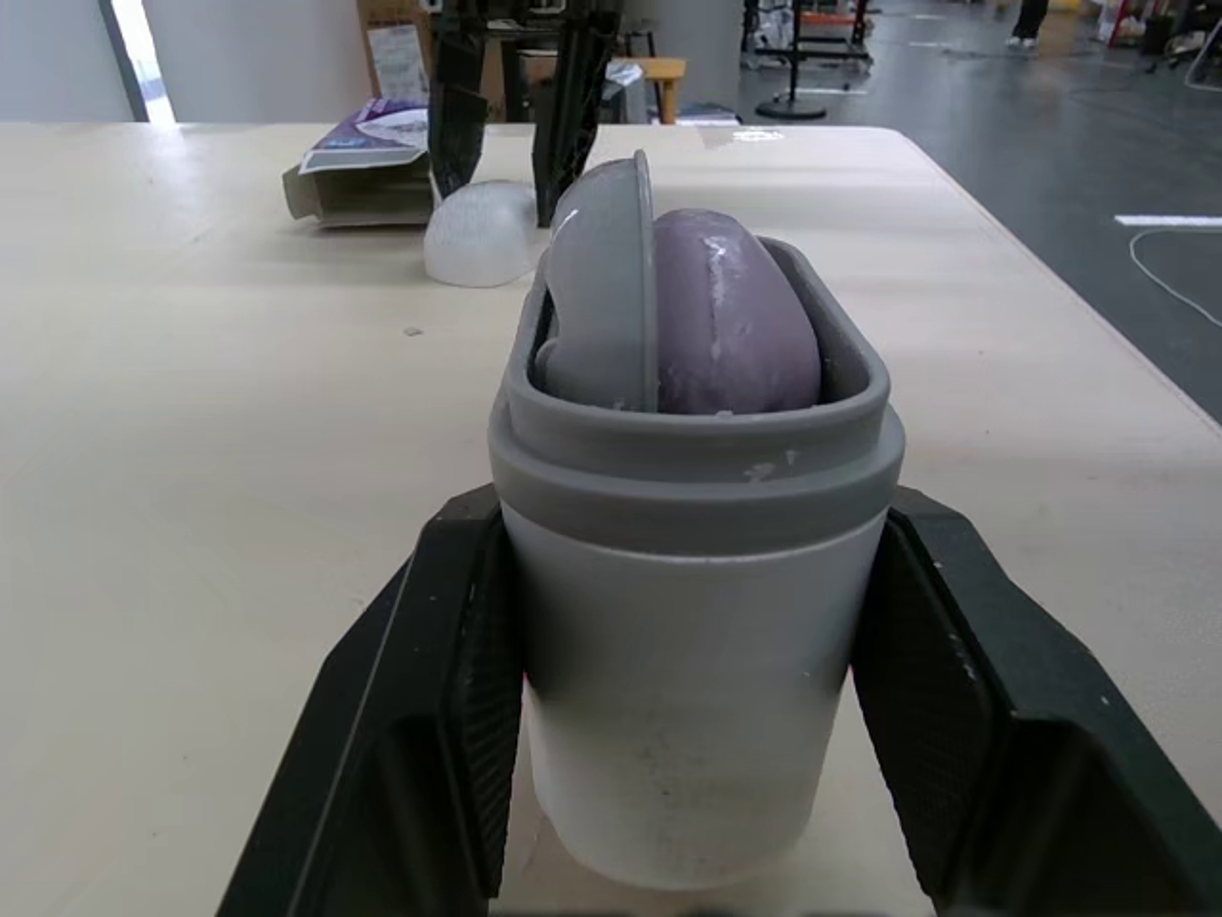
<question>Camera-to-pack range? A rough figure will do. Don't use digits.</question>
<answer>three hundred thirty-three millimetres</answer>
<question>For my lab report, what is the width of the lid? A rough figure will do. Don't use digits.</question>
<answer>forty-five millimetres</answer>
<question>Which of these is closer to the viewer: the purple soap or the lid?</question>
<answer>the purple soap</answer>
